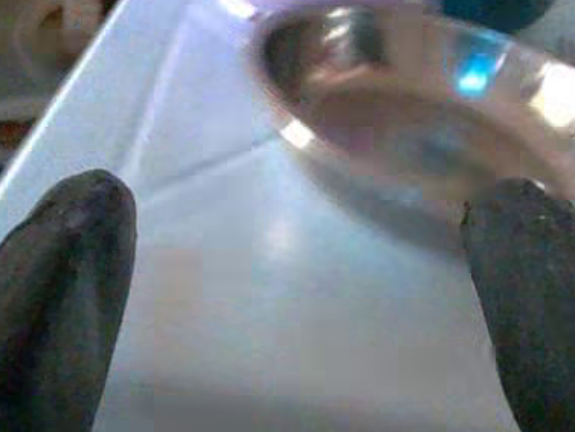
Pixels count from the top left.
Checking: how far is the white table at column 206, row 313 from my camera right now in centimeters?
14.7

